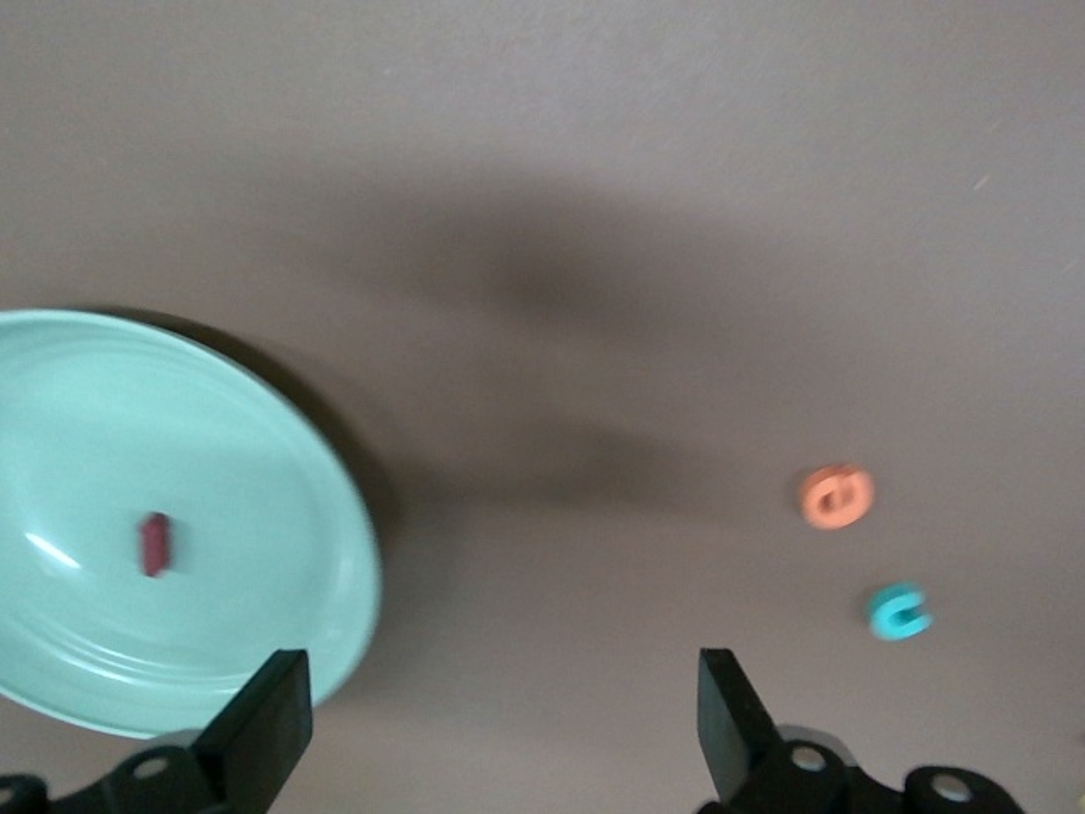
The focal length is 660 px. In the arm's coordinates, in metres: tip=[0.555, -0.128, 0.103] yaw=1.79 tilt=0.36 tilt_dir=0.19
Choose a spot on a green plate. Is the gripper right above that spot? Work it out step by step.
Green plate: pixel (255, 492)
Going straight down, the gripper lands at: (524, 451)
Offset right in the picture ≈ -0.110 m
Offset up in the picture ≈ -0.014 m
Picture right, in the arm's axes = (cos(yaw), sin(yaw)) = (cos(1.79), sin(1.79)) = (-0.217, 0.976)
Picture up, in the arm's axes = (-sin(yaw), cos(yaw)) = (-0.976, -0.217)
Move = offset right × picture right + offset up × picture up = -0.110 × (-0.217, 0.976) + (-0.014) × (-0.976, -0.217) = (0.038, -0.104) m
New position = tip + move = (0.555, -0.128) + (0.038, -0.104) = (0.593, -0.232) m
Length of the move = √(0.038² + (-0.104)²) = 0.111 m
Lined up (within 0.02 m)? 0.111 ≥ 0.02, so no
